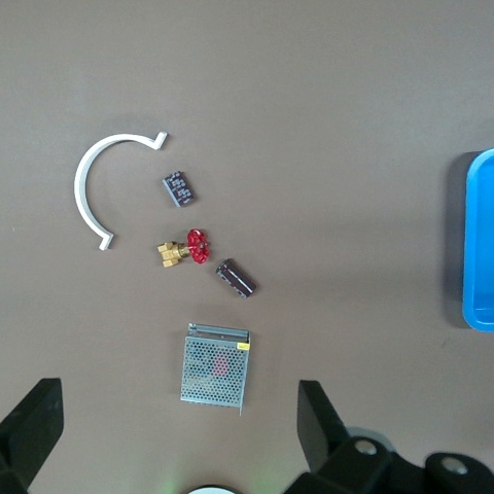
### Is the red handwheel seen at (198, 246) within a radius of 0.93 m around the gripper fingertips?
yes

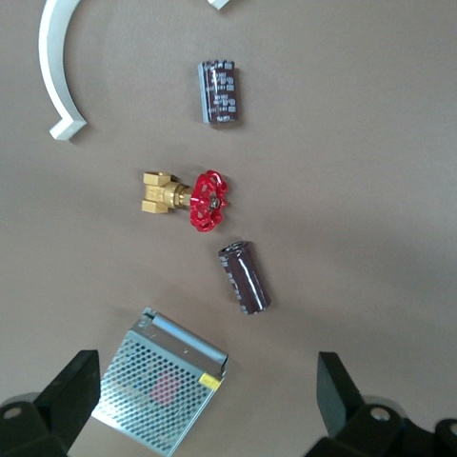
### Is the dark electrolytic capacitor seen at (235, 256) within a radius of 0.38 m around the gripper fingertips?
yes

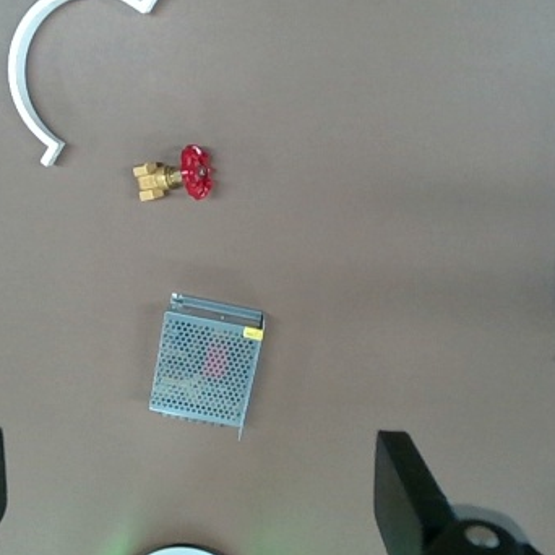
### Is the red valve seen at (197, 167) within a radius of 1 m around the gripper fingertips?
yes

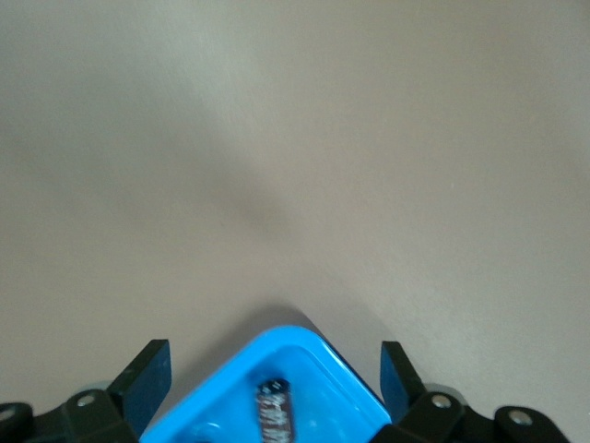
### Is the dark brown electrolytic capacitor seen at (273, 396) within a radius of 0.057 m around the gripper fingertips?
no

